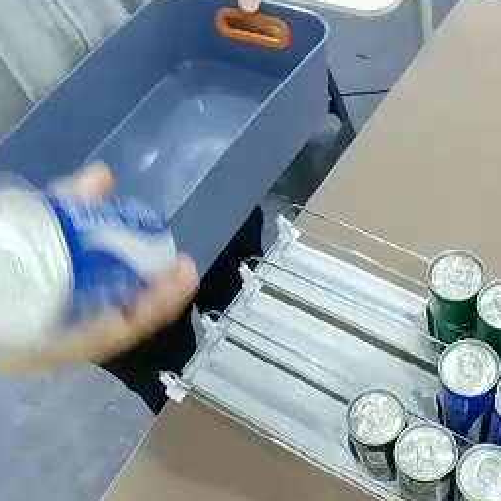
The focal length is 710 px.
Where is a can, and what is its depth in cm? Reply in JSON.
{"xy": [470, 362], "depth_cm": 57.7}
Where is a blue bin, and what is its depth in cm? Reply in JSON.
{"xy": [199, 101], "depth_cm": 68.7}
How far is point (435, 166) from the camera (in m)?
0.847
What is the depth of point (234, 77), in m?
0.689
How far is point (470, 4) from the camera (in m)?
0.982
